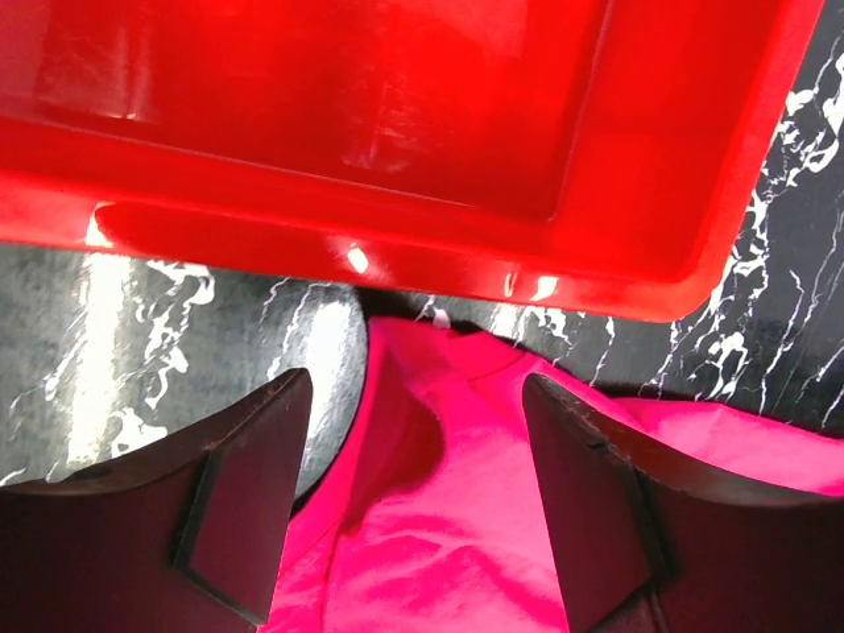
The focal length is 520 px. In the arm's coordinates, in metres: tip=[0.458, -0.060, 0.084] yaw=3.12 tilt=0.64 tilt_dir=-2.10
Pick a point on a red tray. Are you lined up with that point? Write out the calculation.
Red tray: pixel (546, 152)
Going straight down, the gripper lands at: (359, 316)
Gap right in the image ≈ 0.077 m
Gap up in the image ≈ 0.066 m
Image right, in the arm's axes = (cos(yaw), sin(yaw)) = (cos(3.12), sin(3.12)) = (-1.000, 0.022)
Image up, in the arm's axes = (-sin(yaw), cos(yaw)) = (-0.022, -1.000)
Move = gap right * image right + gap up * image up = 0.077 * (-1.000, 0.022) + 0.066 * (-0.022, -1.000) = (-0.078, -0.064) m
Target = tip + move = (0.458, -0.060) + (-0.078, -0.064) = (0.380, -0.124) m
Distance to move = sqrt((-0.078)^2 + (-0.064)^2) = 0.101 m
Lined up (within 0.02 m)? 0.101 >= 0.02, so no
